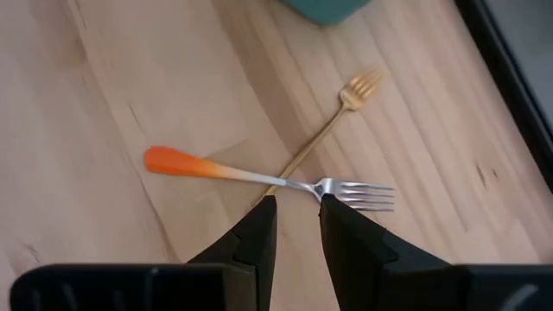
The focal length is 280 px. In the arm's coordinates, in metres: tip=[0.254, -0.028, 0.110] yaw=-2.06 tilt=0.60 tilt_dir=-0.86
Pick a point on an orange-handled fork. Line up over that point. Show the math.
Orange-handled fork: pixel (253, 177)
Spot straight below the gripper: (250, 208)
Gap right in the picture ≈ 0.002 m
Gap up in the picture ≈ 0.025 m
Picture right, in the arm's axes = (cos(yaw), sin(yaw)) = (cos(-2.06), sin(-2.06)) = (-0.470, -0.883)
Picture up, in the arm's axes = (-sin(yaw), cos(yaw)) = (0.883, -0.470)
Move = gap right × picture right + gap up × picture up = 0.002 × (-0.470, -0.883) + 0.025 × (0.883, -0.470) = (0.021, -0.014) m
Target = tip + move = (0.254, -0.028) + (0.021, -0.014) = (0.275, -0.042) m
Length of the move = √(0.021² + (-0.014)²) = 0.025 m
Lined up before moving (within 0.02 m)? 0.025 ≥ 0.02, so no
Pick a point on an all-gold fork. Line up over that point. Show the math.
All-gold fork: pixel (333, 121)
Spot straight below the gripper: (250, 208)
Gap right in the picture ≈ 0.076 m
Gap up in the picture ≈ 0.080 m
Picture right, in the arm's axes = (cos(yaw), sin(yaw)) = (cos(-2.06), sin(-2.06)) = (-0.470, -0.883)
Picture up, in the arm's axes = (-sin(yaw), cos(yaw)) = (0.883, -0.470)
Move = gap right × picture right + gap up × picture up = 0.076 × (-0.470, -0.883) + 0.080 × (0.883, -0.470) = (0.035, -0.105) m
Target = tip + move = (0.254, -0.028) + (0.035, -0.105) = (0.289, -0.133) m
Length of the move = √(0.035² + (-0.105)²) = 0.111 m
Lined up before moving (within 0.02 m)? 0.111 ≥ 0.02, so no
